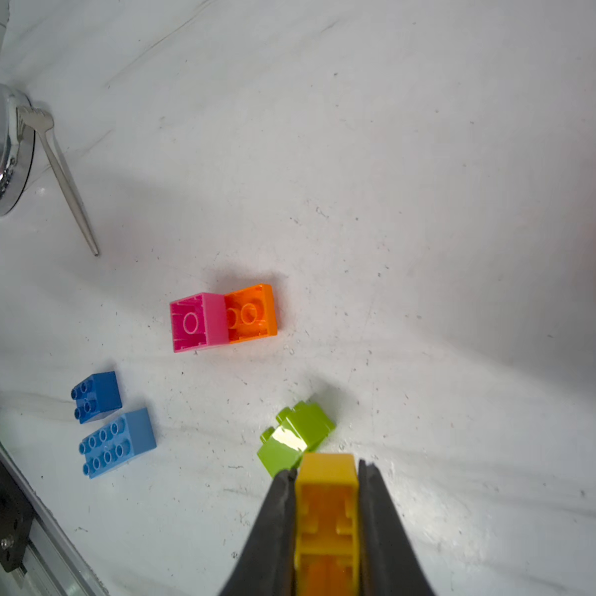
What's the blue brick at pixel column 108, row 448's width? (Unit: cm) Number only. 3.1
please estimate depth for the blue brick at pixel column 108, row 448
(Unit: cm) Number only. 26.6
